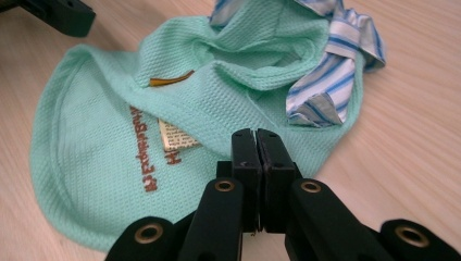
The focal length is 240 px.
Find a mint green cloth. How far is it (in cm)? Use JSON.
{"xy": [248, 59], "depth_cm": 16.8}
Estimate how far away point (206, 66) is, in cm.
13.3
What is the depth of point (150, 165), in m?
0.136
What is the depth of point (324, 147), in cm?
13.9
